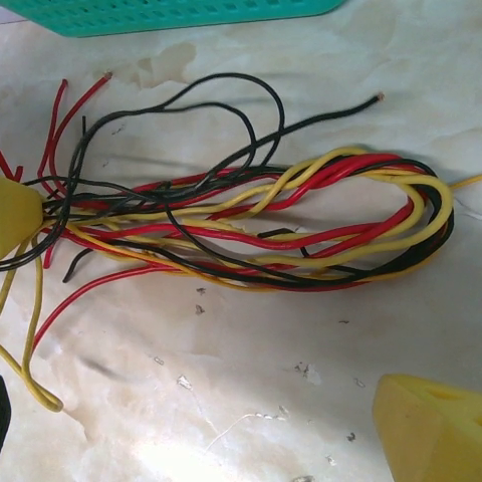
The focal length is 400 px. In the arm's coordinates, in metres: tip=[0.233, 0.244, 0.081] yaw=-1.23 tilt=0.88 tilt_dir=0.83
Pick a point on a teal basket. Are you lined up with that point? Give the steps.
Teal basket: pixel (66, 17)
Spot straight below the gripper: (281, 383)
Error right in the picture ≈ -0.101 m
Error up in the picture ≈ 0.202 m
Picture right, in the arm's axes = (cos(yaw), sin(yaw)) = (cos(-1.23), sin(-1.23)) = (0.334, -0.942)
Picture up, in the arm's axes = (-sin(yaw), cos(yaw)) = (0.942, 0.334)
Move = error right * picture right + error up * picture up = -0.101 * (0.334, -0.942) + 0.202 * (0.942, 0.334) = (0.157, 0.163) m
Goal = tip + move = (0.233, 0.244) + (0.157, 0.163) = (0.390, 0.407) m
Length of the move = sqrt(0.157^2 + 0.163^2) = 0.226 m
Lined up (within 0.02 m)? 0.226 >= 0.02, so no
